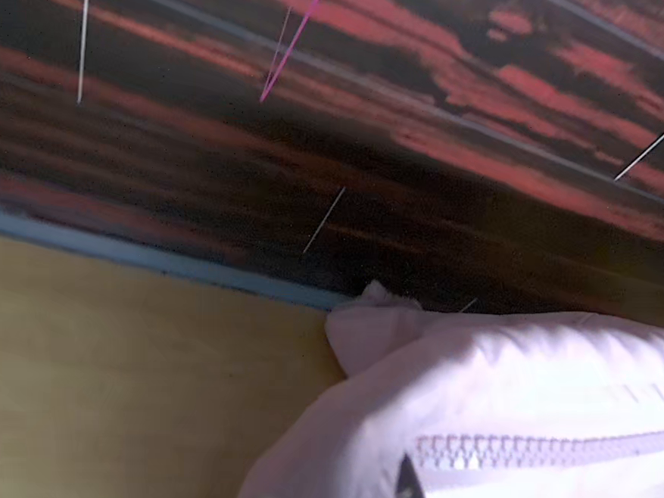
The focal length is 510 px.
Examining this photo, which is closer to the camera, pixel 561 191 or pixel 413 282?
pixel 561 191

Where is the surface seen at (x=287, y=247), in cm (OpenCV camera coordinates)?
(-4.5, -0.3, 54.9)

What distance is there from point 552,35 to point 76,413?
45.7cm

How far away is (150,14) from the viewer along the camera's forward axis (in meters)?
0.35

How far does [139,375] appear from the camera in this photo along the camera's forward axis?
47.0cm

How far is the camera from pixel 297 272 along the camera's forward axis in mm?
585

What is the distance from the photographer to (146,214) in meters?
0.51

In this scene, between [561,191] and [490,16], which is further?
[561,191]

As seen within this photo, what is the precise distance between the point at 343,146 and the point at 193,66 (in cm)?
13.4

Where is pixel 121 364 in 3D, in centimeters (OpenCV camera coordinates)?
(-18.1, 9.2, 46.9)

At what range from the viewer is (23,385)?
1.418 ft

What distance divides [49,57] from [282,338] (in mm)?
315

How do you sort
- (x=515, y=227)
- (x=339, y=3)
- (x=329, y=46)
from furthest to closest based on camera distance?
(x=515, y=227), (x=329, y=46), (x=339, y=3)

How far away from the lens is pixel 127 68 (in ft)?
1.25

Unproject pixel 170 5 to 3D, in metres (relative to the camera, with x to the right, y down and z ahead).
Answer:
(-0.109, -0.156, 0.342)

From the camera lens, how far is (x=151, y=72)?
383mm

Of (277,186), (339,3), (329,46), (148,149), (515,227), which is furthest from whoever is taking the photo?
(515,227)

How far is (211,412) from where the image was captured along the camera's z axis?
47.7 cm

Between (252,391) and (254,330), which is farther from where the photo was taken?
(254,330)

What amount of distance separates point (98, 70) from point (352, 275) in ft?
1.06

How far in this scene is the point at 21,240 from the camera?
19.37 inches

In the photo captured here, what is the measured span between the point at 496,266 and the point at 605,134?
195 mm

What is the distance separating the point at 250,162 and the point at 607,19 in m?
0.30
